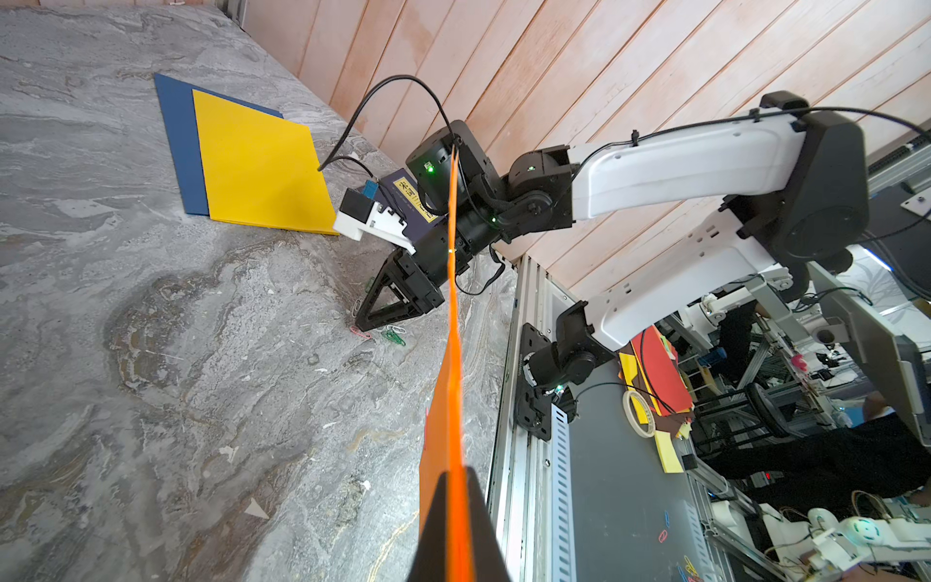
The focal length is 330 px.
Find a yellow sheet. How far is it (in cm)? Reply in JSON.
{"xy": [263, 180], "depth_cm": 41.9}
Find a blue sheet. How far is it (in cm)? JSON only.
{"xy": [176, 91], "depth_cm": 41.0}
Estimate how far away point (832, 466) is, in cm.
170.4
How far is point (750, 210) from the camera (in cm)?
32.4
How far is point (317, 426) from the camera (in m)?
0.315
